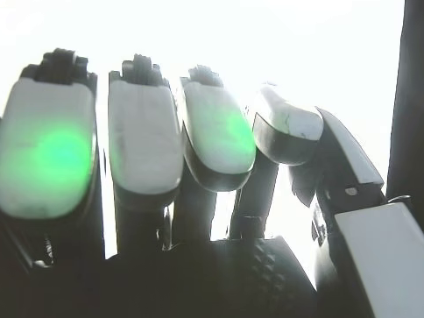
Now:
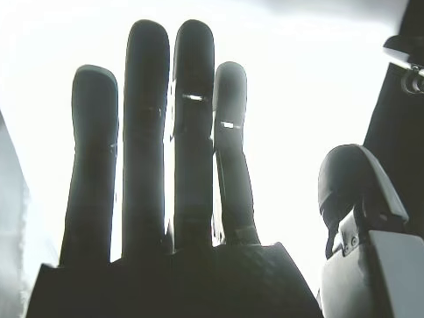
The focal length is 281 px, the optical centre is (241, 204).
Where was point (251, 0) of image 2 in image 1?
out of view
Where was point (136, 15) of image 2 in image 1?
[103, 31]
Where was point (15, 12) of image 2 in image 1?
out of view
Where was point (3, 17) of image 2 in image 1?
out of view
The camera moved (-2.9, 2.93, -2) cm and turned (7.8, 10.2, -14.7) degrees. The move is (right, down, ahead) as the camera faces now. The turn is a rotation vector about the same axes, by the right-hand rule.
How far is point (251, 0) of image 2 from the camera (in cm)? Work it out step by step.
Same point in image 1: out of view, so can't triangulate
Depth ≈ 33.2 cm
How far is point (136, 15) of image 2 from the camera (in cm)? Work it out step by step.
Same point in image 1: (103, 31)
Lens distortion: too large to triangulate
Depth ≈ 28.7 cm
